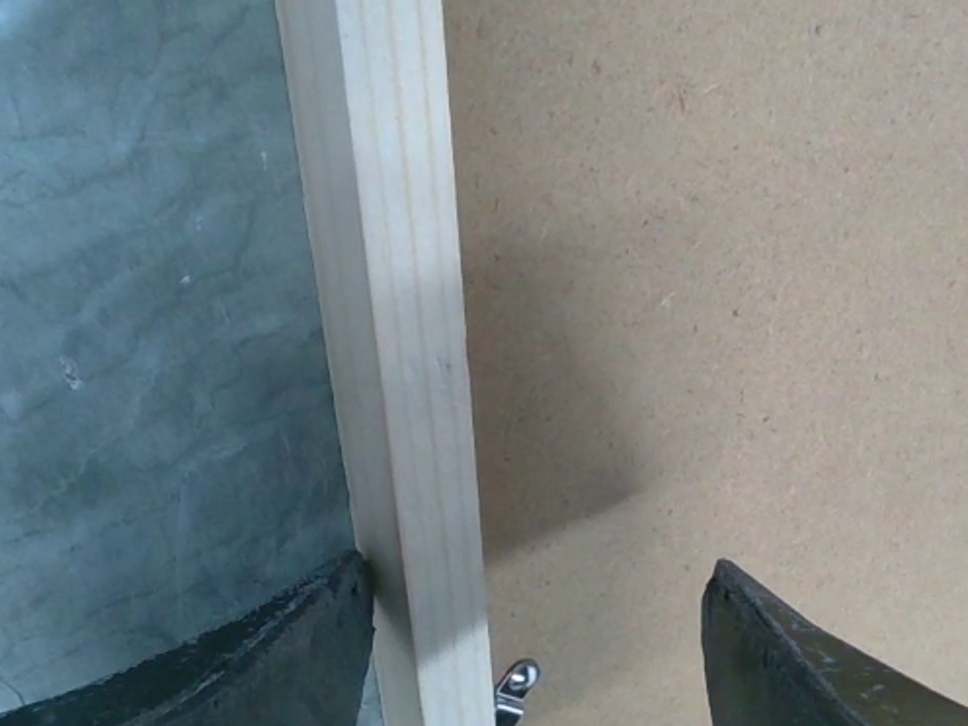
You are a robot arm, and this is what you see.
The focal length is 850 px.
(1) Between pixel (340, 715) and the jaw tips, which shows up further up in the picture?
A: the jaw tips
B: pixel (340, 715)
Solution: A
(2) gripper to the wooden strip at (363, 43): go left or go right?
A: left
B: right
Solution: A
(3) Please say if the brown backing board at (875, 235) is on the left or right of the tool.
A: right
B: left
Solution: A
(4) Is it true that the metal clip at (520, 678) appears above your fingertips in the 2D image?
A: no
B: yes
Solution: A
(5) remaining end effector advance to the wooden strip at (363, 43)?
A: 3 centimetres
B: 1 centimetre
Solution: A
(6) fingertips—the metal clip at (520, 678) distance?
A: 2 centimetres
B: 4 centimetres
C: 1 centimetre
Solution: B
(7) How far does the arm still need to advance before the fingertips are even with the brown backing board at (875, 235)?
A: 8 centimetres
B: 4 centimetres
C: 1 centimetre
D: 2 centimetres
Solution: A
